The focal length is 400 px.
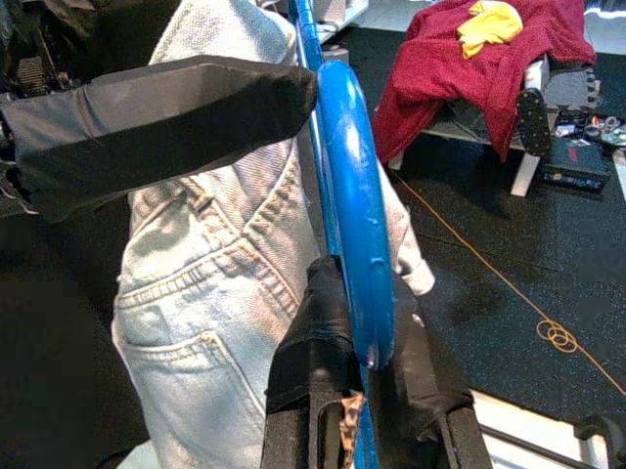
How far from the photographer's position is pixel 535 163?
1.260 m

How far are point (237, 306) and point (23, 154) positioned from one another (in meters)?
0.135

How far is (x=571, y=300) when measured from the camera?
3.368 feet

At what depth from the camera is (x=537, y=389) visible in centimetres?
87.7

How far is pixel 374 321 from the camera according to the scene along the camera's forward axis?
0.204 ft

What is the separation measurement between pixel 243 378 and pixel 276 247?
0.253 feet

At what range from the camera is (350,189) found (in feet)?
0.210

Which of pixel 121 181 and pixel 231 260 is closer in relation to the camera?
pixel 121 181

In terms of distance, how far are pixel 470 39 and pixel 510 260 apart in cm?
66.3

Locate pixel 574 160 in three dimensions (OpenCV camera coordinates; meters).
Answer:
(0.895, -0.242, 1.342)

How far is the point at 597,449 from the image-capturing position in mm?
769

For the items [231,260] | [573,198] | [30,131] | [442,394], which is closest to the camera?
[442,394]

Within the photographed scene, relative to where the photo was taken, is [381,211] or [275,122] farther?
[275,122]

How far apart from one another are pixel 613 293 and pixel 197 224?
1.196m

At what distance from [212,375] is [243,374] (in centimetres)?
1.7

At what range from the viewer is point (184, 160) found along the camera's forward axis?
10.7cm

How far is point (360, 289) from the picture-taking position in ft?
0.203

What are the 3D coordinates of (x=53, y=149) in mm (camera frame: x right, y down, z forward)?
(-63, -20, 95)

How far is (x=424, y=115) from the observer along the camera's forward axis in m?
1.162

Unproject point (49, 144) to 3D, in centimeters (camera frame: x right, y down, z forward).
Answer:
(-6.4, -2.1, 9.5)

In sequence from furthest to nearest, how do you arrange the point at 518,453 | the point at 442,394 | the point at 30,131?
1. the point at 518,453
2. the point at 30,131
3. the point at 442,394

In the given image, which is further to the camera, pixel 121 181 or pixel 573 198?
pixel 573 198

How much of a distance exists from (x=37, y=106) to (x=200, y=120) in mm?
39
